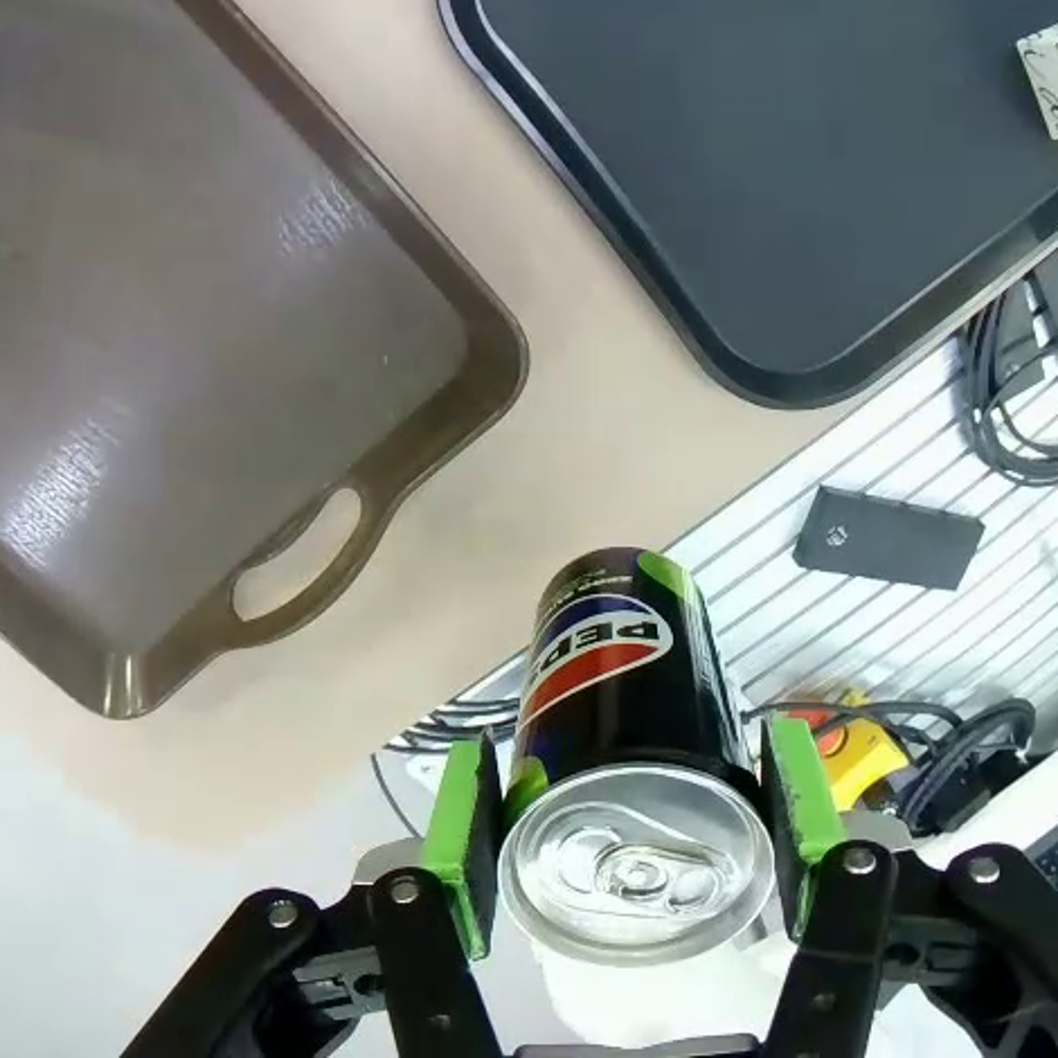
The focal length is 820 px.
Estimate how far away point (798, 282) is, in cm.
33.0
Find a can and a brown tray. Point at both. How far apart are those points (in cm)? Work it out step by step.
Can: pixel (640, 845), depth ≈ 12.7 cm
Brown tray: pixel (158, 320), depth ≈ 29.7 cm
Difference in the image plane ≈ 22.4 cm
Depth difference = 29.7 − 12.7 = 17.0 cm
Straight-line distance = √(difference in the image plane² + depth difference²) = √(22.4² + 17.0²) = 28.1 cm
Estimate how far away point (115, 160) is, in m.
0.263
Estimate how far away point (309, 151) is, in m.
0.278
